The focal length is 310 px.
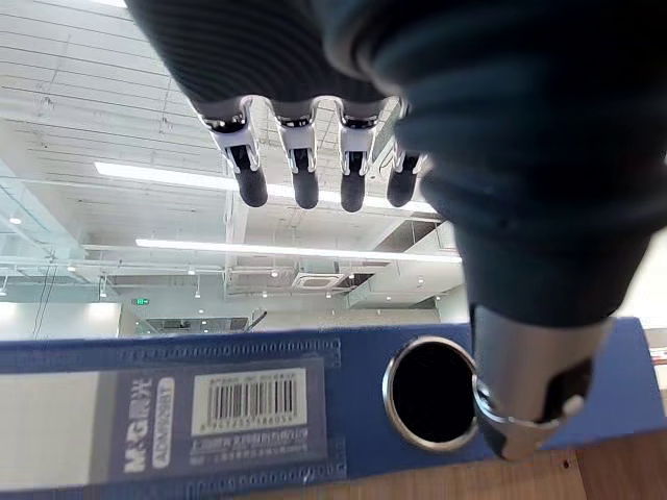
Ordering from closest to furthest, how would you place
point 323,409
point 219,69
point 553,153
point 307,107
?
1. point 553,153
2. point 219,69
3. point 307,107
4. point 323,409

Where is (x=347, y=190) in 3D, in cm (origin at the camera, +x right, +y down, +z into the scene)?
(0.2, -3.6, 16.9)

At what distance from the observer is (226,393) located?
12.7 cm

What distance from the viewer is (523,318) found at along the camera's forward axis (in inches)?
2.37

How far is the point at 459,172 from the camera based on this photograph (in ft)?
0.18

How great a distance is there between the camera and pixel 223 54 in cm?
6.3

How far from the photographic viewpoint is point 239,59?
0.06 m

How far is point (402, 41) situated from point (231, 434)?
0.14m

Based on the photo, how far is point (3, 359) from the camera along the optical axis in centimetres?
11.6

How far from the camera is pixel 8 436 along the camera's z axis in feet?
0.36

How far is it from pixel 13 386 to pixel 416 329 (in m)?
0.16

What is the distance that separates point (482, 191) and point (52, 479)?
161 millimetres

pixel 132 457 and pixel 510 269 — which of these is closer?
pixel 510 269

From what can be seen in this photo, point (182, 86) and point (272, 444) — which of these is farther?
point (272, 444)

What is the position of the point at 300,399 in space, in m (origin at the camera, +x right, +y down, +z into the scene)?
(-0.018, 0.058, 0.132)

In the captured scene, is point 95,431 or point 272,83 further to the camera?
point 95,431

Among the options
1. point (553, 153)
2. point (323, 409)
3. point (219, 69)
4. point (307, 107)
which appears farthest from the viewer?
point (323, 409)

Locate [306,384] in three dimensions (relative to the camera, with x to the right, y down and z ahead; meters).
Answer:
(-0.016, 0.053, 0.134)

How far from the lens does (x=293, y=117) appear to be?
0.390 feet

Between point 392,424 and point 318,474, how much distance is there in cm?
3.4

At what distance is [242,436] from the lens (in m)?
0.12

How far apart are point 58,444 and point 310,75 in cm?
14.7

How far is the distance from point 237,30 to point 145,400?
0.13m
